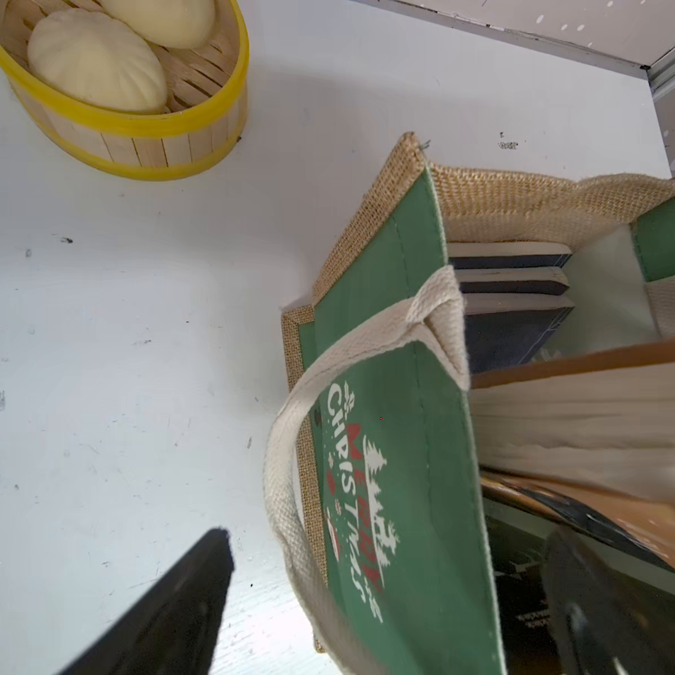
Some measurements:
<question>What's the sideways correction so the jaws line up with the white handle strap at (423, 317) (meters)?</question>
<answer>Right: 0.012 meters</answer>
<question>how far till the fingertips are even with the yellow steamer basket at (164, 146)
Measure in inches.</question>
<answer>9.5 inches</answer>
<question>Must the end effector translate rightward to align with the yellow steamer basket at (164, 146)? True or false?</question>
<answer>False</answer>
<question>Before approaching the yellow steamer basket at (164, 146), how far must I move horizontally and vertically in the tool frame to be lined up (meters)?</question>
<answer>Left: 0.161 meters / up: 0.075 meters</answer>
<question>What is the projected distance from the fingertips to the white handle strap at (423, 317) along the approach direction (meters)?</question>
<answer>0.048 meters</answer>
